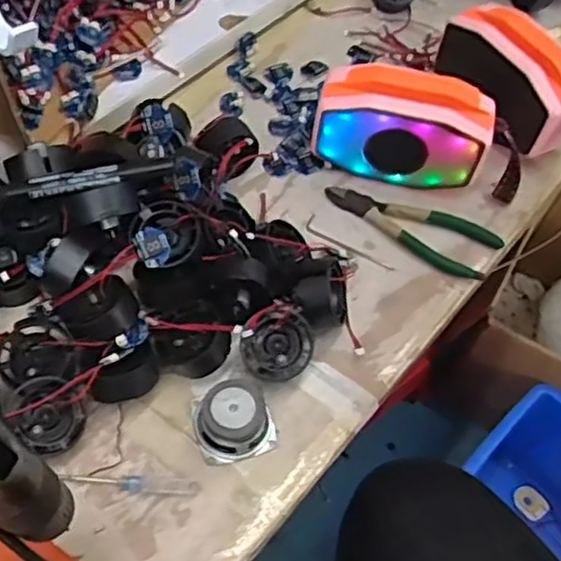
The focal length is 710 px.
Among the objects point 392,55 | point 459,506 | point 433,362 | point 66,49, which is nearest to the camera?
point 459,506

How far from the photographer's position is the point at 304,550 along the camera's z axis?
115.2 centimetres

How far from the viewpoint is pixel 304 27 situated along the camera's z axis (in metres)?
0.761

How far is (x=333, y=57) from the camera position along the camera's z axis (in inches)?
28.97

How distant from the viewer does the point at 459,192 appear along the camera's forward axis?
643 millimetres

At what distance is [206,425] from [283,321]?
9.7 cm

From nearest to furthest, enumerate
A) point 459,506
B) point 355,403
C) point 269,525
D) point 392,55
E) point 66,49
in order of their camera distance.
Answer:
point 269,525 < point 355,403 < point 459,506 < point 66,49 < point 392,55

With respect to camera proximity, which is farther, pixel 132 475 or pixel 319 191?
pixel 319 191

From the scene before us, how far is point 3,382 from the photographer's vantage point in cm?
48.7

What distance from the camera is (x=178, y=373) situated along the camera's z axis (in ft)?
1.694

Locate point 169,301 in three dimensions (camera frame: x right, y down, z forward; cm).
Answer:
(-8.4, 1.6, 53.5)

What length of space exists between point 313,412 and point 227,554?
4.72 inches

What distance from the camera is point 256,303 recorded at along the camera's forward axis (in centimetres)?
52.6

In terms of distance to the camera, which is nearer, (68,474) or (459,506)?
(68,474)

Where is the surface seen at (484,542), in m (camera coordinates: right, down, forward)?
(0.161, 0.207, 0.557)

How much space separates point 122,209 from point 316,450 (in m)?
0.227

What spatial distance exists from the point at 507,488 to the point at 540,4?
31.62 inches

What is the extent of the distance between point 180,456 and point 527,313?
1071mm

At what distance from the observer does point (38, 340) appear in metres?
0.494

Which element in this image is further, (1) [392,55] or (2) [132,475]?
(1) [392,55]

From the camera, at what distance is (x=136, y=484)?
1.559ft

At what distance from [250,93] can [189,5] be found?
106 mm

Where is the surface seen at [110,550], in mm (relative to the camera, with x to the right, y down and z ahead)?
(-113, 179, 454)
